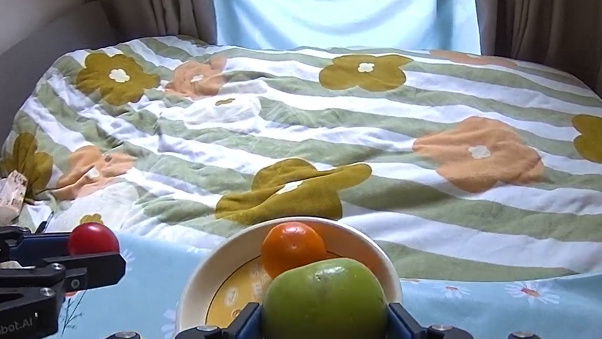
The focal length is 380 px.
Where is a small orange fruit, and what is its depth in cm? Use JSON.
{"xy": [292, 245], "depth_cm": 33.0}
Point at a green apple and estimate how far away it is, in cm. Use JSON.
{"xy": [322, 311], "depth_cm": 11.9}
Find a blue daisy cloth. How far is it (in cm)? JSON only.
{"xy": [601, 317], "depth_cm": 28.5}
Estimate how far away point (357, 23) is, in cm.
136.5
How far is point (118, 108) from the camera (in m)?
1.05
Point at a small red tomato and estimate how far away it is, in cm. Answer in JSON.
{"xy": [89, 238], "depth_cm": 18.0}
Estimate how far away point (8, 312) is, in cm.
9.3
